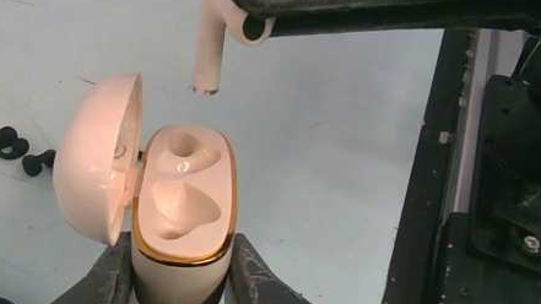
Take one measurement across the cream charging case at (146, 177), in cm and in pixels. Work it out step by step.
Physical span ≈ 4.8 cm
Endpoints: (81, 100), (225, 272)
Apparent span = √((225 − 81)² + (272 − 100)²) = 224 px
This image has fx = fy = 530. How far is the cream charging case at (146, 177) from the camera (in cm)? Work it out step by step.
Depth = focal length × physical span ÷ apparent span = 530 × 4.8 ÷ 224 = 11.4 cm
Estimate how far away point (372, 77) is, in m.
0.465
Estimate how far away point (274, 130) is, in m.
0.418
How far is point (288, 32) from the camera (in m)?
0.111
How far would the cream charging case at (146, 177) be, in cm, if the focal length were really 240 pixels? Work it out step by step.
Depth = focal length × physical span ÷ apparent span = 240 × 4.8 ÷ 224 = 5.1 cm
